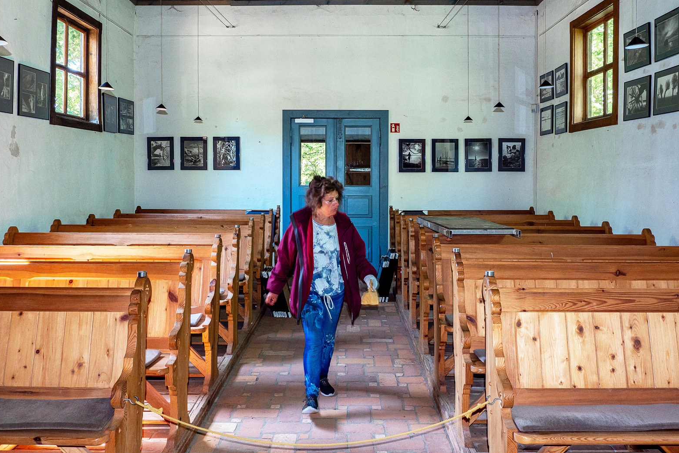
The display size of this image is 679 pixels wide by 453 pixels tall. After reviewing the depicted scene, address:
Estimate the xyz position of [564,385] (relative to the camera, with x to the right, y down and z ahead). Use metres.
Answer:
(1.10, 0.78, 2.58)

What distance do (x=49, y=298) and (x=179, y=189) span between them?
6.50 metres

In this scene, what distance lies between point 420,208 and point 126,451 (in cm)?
712

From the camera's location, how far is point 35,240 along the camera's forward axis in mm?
5216

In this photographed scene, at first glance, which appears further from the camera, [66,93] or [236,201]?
[236,201]

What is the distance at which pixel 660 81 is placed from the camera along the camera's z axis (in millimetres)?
5355

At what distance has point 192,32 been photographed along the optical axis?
874 cm

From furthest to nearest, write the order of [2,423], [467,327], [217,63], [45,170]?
[217,63]
[45,170]
[467,327]
[2,423]

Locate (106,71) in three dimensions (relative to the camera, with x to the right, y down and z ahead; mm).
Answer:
(-3399, -2265, 7685)

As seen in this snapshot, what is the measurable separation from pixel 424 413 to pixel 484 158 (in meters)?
6.05

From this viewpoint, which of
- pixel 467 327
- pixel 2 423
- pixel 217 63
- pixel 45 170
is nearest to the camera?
pixel 2 423

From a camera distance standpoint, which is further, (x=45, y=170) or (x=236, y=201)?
(x=236, y=201)

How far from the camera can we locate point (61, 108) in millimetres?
6578

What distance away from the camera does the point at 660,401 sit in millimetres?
2592

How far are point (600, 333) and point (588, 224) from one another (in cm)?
473

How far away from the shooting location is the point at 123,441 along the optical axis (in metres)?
2.37

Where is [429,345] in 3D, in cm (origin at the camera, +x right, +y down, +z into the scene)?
(82, 108, 481)

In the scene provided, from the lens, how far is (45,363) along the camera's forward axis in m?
2.61

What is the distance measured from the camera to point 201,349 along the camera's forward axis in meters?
5.13

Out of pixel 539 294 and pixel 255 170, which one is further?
pixel 255 170

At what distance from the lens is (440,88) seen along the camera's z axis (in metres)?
8.82

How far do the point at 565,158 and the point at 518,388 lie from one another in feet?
19.5

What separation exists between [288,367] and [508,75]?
256 inches
